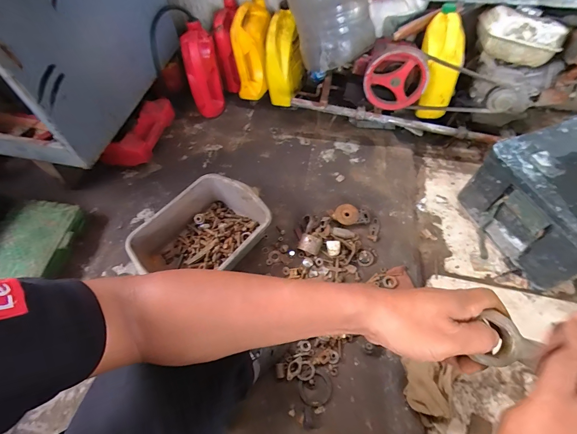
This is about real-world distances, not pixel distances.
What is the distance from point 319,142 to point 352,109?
6.17 inches

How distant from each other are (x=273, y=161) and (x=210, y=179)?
269mm

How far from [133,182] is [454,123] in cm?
106.0

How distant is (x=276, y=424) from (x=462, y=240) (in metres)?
0.700

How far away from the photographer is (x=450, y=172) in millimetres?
1027

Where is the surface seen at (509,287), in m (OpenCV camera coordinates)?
(0.592, 0.188, 0.822)

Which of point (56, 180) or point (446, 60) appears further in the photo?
point (56, 180)

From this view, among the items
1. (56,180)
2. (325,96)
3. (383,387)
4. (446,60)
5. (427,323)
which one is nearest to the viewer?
(427,323)

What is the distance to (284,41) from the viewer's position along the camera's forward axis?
99.9 cm

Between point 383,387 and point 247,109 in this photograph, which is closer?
point 383,387

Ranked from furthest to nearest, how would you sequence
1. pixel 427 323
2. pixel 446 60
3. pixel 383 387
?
pixel 446 60 > pixel 383 387 > pixel 427 323

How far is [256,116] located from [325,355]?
0.840 meters

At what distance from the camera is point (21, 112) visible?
2.581ft

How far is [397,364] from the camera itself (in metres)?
0.706

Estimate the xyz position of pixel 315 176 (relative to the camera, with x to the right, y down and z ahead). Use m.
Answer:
(0.090, -0.133, 1.013)

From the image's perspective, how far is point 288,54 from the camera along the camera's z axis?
1048 millimetres

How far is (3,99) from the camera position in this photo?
77.0 centimetres

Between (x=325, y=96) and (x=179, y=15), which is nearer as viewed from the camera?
(x=179, y=15)

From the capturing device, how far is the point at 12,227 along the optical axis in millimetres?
791

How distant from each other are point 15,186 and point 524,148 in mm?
1400

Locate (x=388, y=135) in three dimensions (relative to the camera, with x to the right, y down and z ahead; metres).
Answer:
(0.352, -0.284, 1.078)

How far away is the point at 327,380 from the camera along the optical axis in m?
0.699

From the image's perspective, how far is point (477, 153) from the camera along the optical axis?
41.44 inches
